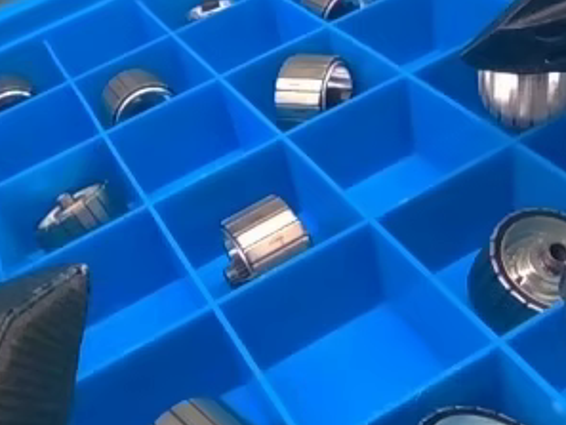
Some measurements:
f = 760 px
The camera is separated from the point at (x=248, y=317) by 215 mm.
The camera is separated from the point at (x=195, y=372) by 211 mm.
The camera is separated from the point at (x=477, y=336) by 186 mm.
The camera is separated from the point at (x=305, y=117) by 288 mm.
The camera is separated from the point at (x=425, y=178) by 273 mm.
The camera is separated from the point at (x=288, y=107) by 290 mm.
As the crow flies, the point at (x=441, y=317) to the point at (x=288, y=107) is 119 mm.
